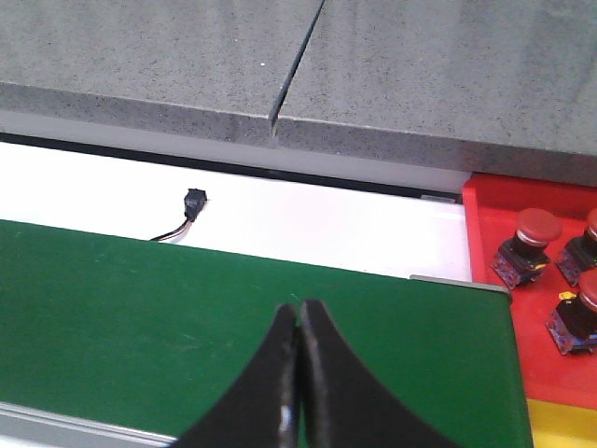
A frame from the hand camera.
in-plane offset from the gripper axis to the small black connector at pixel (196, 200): left by 4.6 inches, down by 3.7 inches
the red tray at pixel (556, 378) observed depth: 15.1 inches
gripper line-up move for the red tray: right by 8.3 inches, down by 7.5 inches
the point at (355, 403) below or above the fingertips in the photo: below
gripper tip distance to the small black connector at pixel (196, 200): 16.3 inches
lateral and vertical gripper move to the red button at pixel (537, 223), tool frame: right by 8.1 inches, down by 3.1 inches
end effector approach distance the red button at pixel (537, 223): 10.9 inches
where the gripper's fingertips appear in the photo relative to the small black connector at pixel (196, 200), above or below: below
